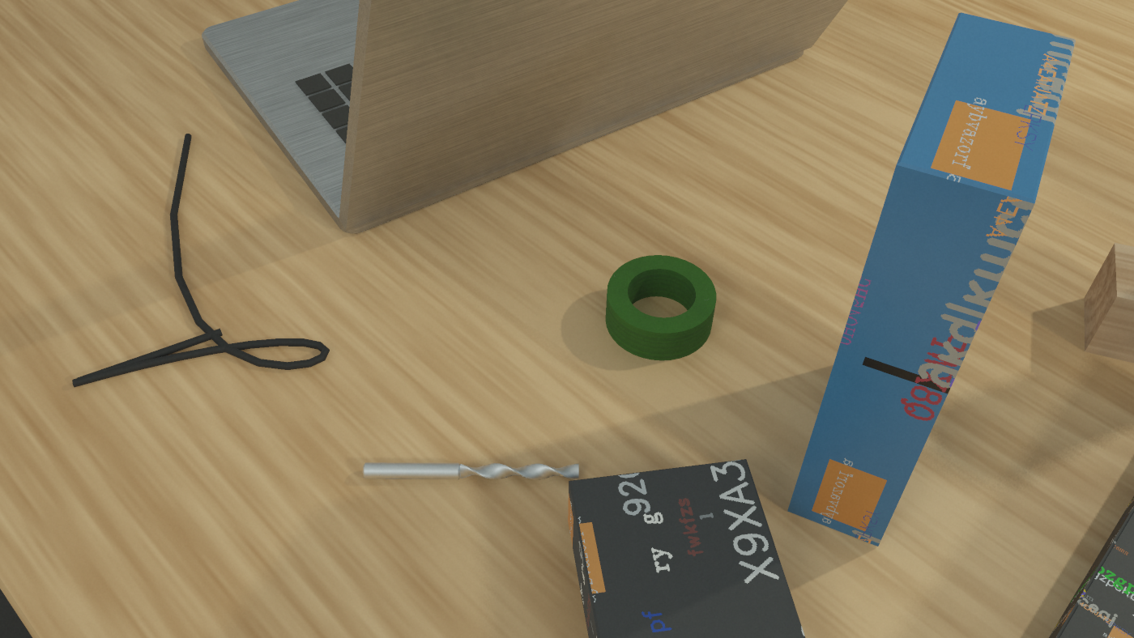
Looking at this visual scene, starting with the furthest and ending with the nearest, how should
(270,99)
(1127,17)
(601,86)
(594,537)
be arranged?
(1127,17), (270,99), (601,86), (594,537)

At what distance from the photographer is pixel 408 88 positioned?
0.422m

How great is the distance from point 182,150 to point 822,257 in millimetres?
356

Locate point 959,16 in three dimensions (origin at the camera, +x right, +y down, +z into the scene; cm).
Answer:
(13.1, -10.1, 33.9)

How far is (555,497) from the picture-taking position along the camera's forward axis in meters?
0.422

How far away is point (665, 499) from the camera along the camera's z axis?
0.385 meters

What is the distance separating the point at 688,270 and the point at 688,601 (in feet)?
0.588

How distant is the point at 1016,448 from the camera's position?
1.448ft

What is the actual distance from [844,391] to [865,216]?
0.214 m

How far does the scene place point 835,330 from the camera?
0.487m

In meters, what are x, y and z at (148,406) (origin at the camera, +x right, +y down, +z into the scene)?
(-0.186, 0.039, 0.451)

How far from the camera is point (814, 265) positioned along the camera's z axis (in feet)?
1.698

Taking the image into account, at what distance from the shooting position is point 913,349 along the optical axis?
32.9cm

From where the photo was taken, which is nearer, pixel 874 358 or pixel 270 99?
pixel 874 358

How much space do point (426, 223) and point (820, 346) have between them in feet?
0.695

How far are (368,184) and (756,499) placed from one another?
0.235 meters

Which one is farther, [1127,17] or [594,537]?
[1127,17]

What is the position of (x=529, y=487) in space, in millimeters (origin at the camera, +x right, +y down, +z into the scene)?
(-16, 71, 425)

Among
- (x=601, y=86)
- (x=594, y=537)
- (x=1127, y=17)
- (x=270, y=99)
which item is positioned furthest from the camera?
(x=1127, y=17)

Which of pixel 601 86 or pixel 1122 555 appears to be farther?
pixel 601 86

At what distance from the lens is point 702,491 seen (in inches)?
15.29

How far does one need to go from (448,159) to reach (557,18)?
10.4cm

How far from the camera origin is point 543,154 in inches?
22.36
